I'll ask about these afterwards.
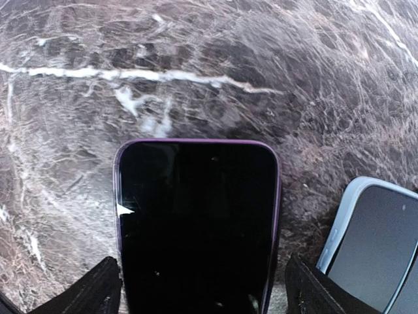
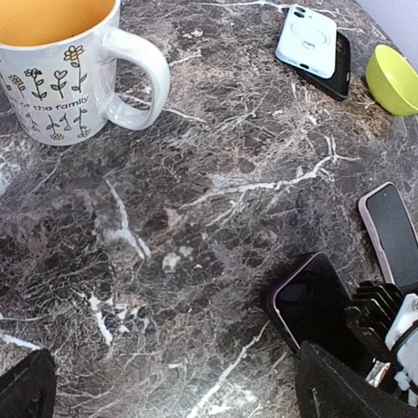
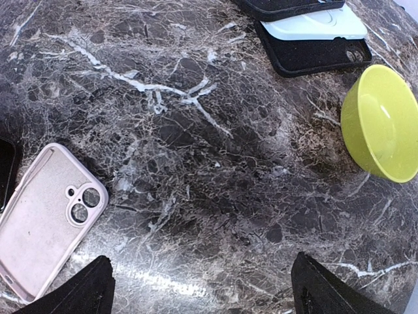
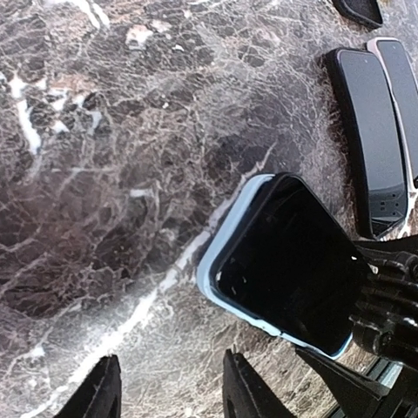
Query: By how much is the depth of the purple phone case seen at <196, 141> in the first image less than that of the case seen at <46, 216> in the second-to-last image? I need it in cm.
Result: 6.2 centimetres
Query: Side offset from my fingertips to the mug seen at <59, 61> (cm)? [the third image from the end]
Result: left 6.2 centimetres
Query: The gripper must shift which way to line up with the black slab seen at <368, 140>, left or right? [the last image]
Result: right
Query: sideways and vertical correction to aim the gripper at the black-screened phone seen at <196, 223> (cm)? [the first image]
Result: left 0.3 centimetres, then up 1.9 centimetres
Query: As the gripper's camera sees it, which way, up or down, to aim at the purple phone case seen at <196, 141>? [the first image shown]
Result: up
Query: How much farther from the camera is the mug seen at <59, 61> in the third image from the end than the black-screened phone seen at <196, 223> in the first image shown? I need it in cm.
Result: 4.3 centimetres
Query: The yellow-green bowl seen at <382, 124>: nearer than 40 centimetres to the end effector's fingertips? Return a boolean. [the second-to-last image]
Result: true
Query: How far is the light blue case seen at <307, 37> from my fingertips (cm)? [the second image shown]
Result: roughly 40.1 centimetres
